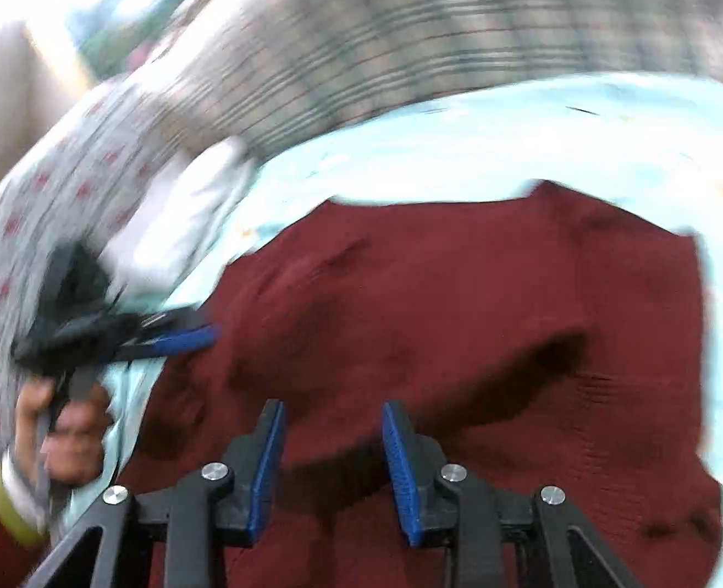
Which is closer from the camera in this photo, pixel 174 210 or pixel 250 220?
pixel 250 220

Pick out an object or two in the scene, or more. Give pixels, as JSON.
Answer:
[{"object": "grey patterned cover", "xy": [6, 245]}, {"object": "bed", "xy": [639, 141]}]

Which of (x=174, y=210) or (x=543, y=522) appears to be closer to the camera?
(x=543, y=522)

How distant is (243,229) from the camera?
460mm

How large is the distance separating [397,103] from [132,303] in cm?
58.4

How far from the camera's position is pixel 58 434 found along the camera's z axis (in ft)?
0.52

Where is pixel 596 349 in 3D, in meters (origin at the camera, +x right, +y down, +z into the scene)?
(0.123, 0.025, 0.143)

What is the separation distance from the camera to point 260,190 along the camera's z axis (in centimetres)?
49.8

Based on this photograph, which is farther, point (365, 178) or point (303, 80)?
point (303, 80)

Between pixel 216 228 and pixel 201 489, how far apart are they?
1.715ft

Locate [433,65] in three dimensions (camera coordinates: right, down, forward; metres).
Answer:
(0.096, -0.289, 0.347)

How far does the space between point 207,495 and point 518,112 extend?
0.40 meters

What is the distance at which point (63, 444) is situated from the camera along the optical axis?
158mm

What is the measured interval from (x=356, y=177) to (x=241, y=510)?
14.82 inches

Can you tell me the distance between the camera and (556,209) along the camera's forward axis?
0.22m

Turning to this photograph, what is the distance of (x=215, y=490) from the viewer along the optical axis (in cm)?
6.5

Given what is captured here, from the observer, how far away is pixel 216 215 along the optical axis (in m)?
0.55

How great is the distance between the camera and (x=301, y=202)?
419mm
